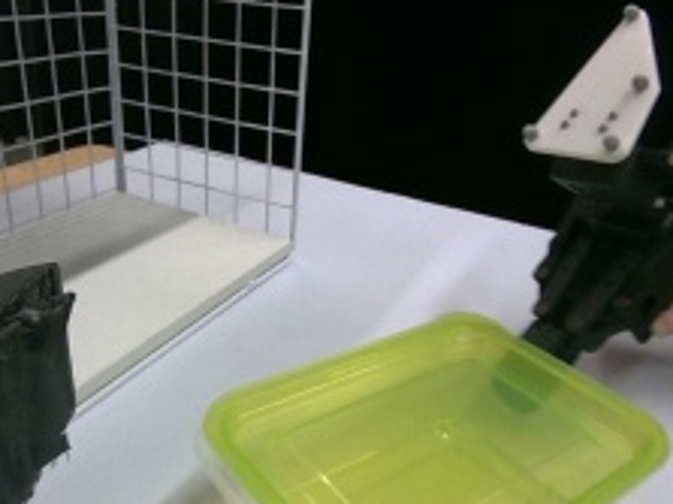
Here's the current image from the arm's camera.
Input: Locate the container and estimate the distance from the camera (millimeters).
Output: (421, 454), 281 mm
